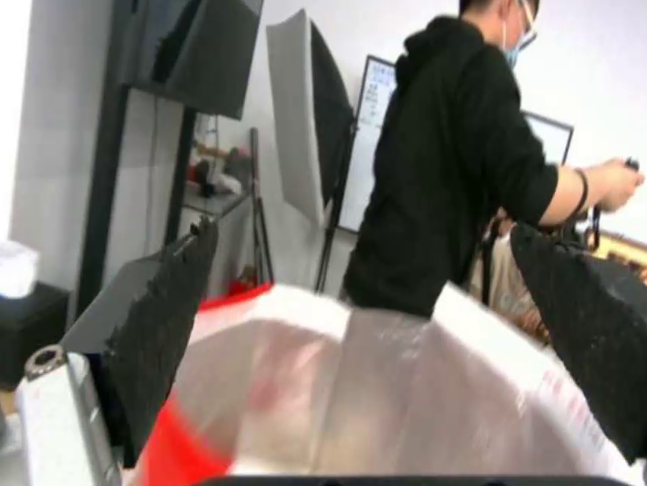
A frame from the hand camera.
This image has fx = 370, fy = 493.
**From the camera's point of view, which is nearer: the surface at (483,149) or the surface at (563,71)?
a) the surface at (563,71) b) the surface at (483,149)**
b) the surface at (483,149)

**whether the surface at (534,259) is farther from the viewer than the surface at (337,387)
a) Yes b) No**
b) No

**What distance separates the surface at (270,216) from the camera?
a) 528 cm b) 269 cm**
b) 269 cm

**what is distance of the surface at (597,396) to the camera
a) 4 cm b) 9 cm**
b) 9 cm

